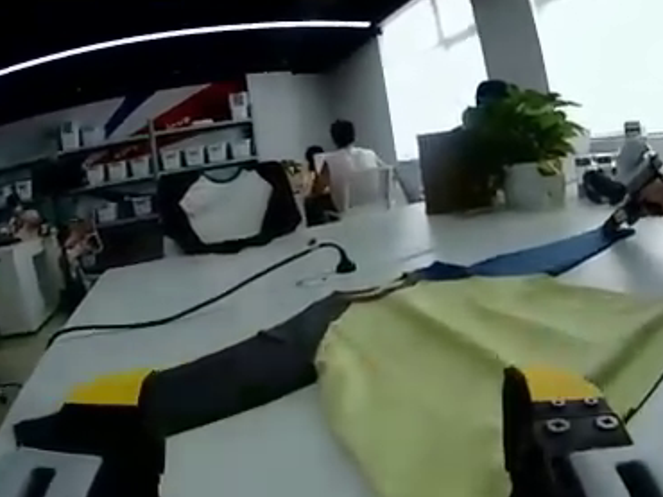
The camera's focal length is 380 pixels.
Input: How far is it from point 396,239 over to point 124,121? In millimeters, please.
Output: 5155mm
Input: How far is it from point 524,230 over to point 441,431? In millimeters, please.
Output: 641mm
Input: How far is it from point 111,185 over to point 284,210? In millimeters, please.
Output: 4390mm
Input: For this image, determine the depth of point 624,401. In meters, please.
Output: 0.199m
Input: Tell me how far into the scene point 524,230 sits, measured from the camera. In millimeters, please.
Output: 755mm
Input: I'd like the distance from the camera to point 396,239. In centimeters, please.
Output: 88.8cm
